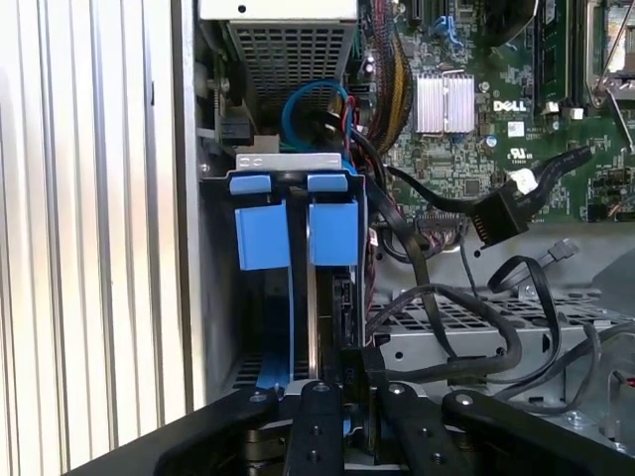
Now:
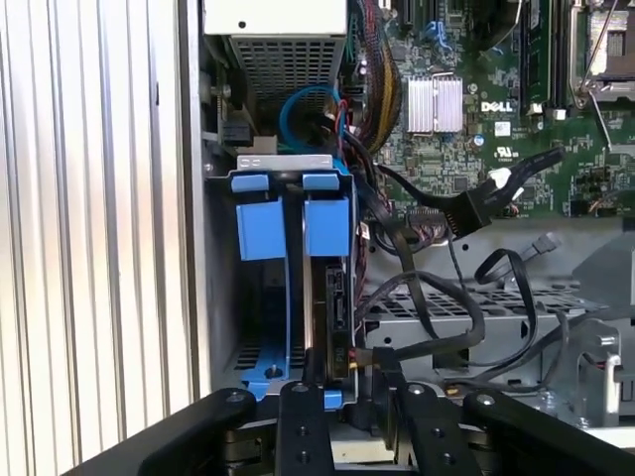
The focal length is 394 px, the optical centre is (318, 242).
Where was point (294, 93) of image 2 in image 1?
[297, 89]
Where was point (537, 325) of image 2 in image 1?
[560, 338]
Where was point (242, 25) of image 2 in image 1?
[242, 9]
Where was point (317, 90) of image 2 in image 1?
[322, 86]
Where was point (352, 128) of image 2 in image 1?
[359, 127]
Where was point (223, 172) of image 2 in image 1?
[221, 172]
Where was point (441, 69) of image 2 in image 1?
[451, 67]
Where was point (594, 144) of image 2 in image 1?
[612, 145]
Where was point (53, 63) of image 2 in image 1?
[42, 62]
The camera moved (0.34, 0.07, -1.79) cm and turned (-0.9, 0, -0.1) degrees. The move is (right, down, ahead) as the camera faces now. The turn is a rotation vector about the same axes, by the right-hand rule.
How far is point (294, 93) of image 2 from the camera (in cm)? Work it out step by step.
In image 1: (297, 89)
Lens distortion: small
Corrected for the turn = (297, 89) rotated by (0.9, 0, 0.1) degrees = (297, 82)
Shift in y = 82 - 93 = -11 px
Pixels from centre = 82 - 242 = -160 px
Depth = (focal length * move down - pixels from centre * move ahead) / shift = (394 * 0.07 - (-160) * (-1.79)) / (-11) = (27.58 - 286.4) / (-11) = -258.82 / (-11) = 23.5 cm
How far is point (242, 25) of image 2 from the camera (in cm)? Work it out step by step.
In image 1: (242, 9)
Lens distortion: small
Corrected for the turn = (242, 9) rotated by (0.9, 0, 0.1) degrees = (242, 0)
Shift in y = 0 - 25 = -25 px
Pixels from centre = 0 - 242 = -242 px
Depth = (focal length * move down - pixels from centre * move ahead) / shift = (394 * 0.07 - (-242) * (-1.79)) / (-25) = (27.58 - 433.18) / (-25) = -405.6 / (-25) = 16.2 cm
